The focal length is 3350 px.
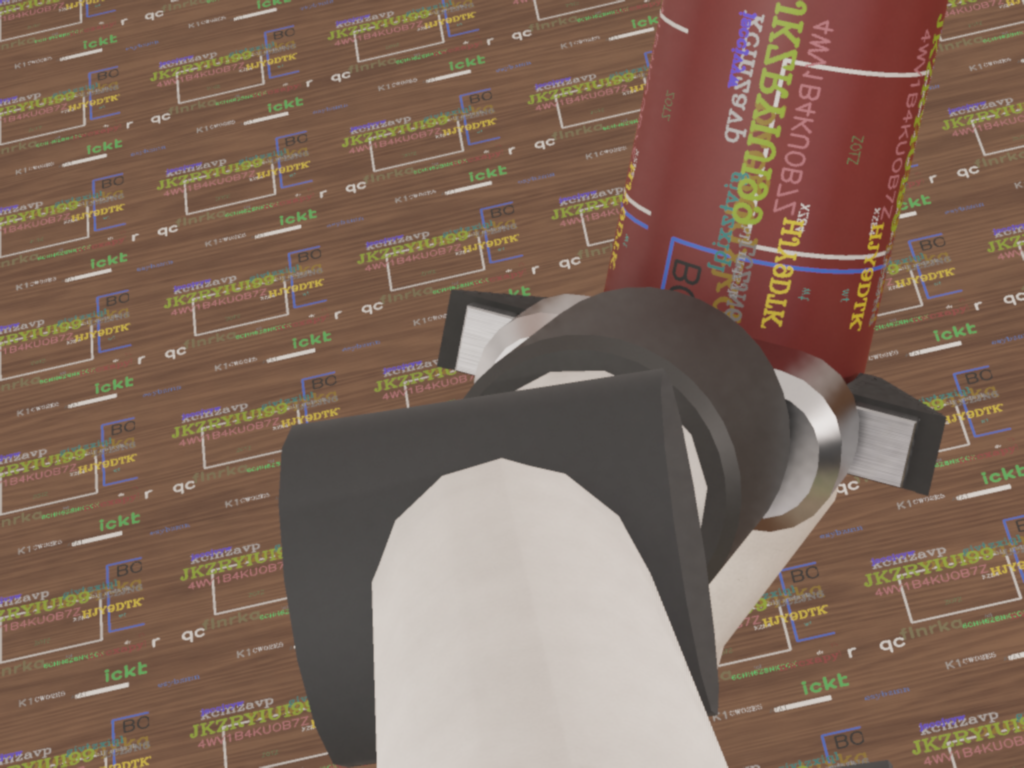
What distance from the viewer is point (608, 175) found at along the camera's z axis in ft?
9.867

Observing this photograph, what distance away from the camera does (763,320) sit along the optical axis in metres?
0.900

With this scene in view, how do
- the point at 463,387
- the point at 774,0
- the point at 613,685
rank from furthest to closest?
1. the point at 463,387
2. the point at 774,0
3. the point at 613,685

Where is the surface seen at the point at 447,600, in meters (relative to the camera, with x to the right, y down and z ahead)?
(-0.011, 0.038, 0.594)

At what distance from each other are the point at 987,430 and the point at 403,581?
6.787 ft

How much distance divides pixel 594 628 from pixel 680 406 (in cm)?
22.9

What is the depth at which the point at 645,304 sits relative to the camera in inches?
32.38

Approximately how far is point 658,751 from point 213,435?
237.6 centimetres

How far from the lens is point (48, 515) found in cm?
281.1

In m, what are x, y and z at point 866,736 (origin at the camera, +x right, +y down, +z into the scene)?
(0.259, 0.258, 2.452)

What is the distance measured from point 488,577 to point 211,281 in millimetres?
2425

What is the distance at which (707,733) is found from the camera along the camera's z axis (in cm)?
54.0

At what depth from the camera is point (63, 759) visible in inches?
102.13

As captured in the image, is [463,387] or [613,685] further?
[463,387]

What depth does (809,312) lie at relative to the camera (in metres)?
0.902

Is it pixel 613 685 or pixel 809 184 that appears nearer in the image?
pixel 613 685

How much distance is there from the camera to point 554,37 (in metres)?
3.182

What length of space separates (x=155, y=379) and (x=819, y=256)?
205.8cm

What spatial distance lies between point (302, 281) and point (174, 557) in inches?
13.57

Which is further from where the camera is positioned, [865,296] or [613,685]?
[865,296]

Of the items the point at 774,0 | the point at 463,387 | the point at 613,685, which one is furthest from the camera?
the point at 463,387

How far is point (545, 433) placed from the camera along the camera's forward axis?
70.2cm

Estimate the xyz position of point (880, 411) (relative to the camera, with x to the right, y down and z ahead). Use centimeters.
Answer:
(9.6, 0.7, 87.2)
